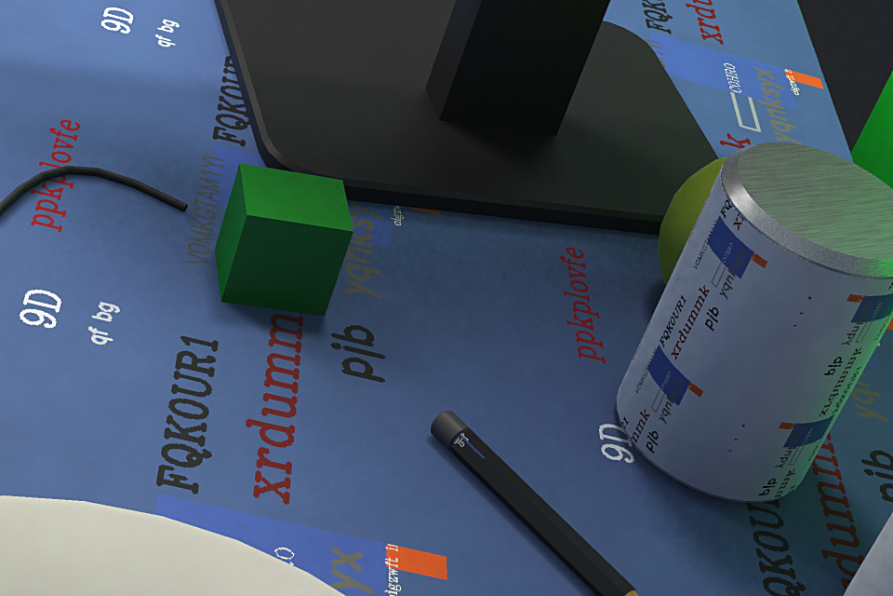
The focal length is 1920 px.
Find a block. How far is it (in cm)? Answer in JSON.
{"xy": [283, 240], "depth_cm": 66.9}
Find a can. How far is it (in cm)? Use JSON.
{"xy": [763, 323], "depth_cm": 63.2}
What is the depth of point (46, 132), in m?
0.732
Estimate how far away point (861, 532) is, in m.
0.689
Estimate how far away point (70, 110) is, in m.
0.749
